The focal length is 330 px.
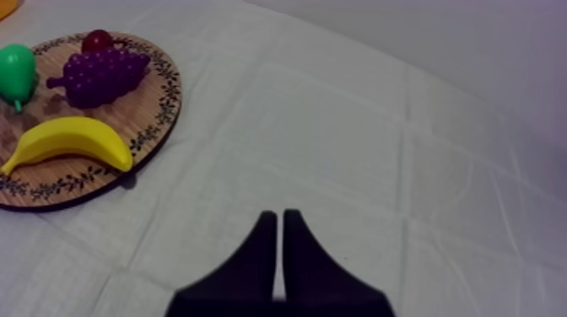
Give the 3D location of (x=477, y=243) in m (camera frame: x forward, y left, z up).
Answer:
(0.344, -0.225, -0.101)

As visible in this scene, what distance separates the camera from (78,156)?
0.28 m

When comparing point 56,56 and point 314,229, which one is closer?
point 314,229

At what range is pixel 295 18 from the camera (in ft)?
1.94

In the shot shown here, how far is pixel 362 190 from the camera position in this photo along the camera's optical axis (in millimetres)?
355

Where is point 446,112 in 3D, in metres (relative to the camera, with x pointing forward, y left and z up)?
(0.518, -0.265, 0.082)

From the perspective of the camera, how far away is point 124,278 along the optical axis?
0.756 feet

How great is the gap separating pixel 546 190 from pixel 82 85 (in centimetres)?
72.9

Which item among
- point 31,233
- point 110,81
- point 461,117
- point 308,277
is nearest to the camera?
point 308,277

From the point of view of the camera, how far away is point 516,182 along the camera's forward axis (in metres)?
0.45

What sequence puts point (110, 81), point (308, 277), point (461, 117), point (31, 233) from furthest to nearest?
point (461, 117) → point (110, 81) → point (31, 233) → point (308, 277)

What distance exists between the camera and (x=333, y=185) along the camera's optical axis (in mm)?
350

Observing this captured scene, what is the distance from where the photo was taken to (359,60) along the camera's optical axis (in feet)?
1.79

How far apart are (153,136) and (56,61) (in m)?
0.24

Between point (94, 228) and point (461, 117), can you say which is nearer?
point (94, 228)

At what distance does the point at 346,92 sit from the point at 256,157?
195mm

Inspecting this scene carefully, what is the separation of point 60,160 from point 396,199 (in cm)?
37.0

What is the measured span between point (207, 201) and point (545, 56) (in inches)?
27.57

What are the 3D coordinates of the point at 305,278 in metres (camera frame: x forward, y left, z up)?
(0.069, -0.003, -0.026)

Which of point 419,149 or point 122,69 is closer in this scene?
point 122,69

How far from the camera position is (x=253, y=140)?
14.36 inches

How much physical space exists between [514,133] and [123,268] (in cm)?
68.1

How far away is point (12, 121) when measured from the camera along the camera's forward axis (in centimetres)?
28.9
